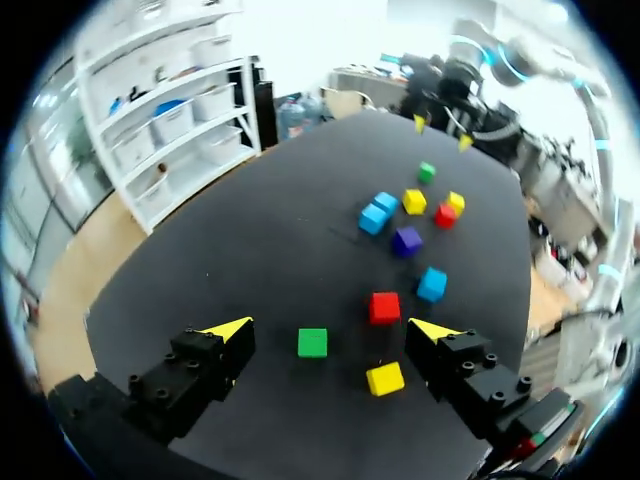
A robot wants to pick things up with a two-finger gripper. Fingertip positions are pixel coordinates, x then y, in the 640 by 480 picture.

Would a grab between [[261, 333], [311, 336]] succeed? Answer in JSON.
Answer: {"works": false, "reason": "finger_hits_object"}

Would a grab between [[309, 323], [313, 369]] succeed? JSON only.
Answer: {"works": true}

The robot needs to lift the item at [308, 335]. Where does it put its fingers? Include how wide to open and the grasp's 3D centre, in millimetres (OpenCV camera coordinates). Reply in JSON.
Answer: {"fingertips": [[291, 345], [335, 346]], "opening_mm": 51, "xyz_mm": [-19, 116, 220]}

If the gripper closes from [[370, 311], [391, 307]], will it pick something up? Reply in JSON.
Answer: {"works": false, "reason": "too_narrow"}

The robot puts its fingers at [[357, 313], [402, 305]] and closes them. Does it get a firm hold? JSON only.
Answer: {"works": true}

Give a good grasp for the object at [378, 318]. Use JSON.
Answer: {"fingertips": [[361, 321], [401, 306]]}

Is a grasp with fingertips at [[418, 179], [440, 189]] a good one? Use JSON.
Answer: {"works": false, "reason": "misses"}

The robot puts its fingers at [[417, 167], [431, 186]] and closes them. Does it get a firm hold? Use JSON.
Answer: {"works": true}

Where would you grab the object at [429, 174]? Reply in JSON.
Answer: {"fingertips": [[414, 171], [435, 180]]}

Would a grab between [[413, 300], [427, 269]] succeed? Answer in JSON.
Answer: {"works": true}

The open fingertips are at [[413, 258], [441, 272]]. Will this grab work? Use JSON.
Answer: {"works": false, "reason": "misses"}

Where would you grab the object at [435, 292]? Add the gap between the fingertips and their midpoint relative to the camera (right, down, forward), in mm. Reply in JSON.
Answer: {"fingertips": [[412, 281], [444, 295]], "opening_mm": 53, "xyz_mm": [138, 61, 267]}

